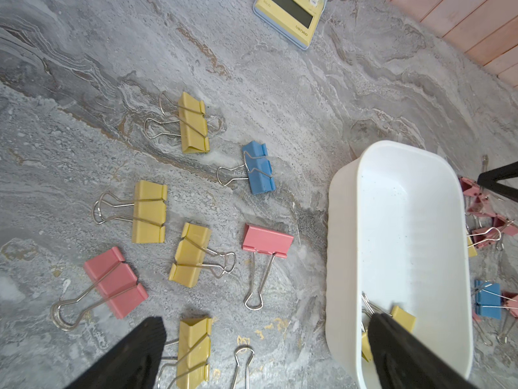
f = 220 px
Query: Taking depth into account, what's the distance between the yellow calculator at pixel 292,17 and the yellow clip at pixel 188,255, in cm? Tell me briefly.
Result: 28 cm or so.
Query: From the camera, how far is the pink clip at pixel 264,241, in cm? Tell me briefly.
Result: Maybe 22 cm.
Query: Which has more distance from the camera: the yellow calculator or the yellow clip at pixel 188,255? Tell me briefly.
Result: The yellow calculator is the more distant one.
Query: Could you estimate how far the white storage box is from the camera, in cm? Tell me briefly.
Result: 30 cm, roughly.
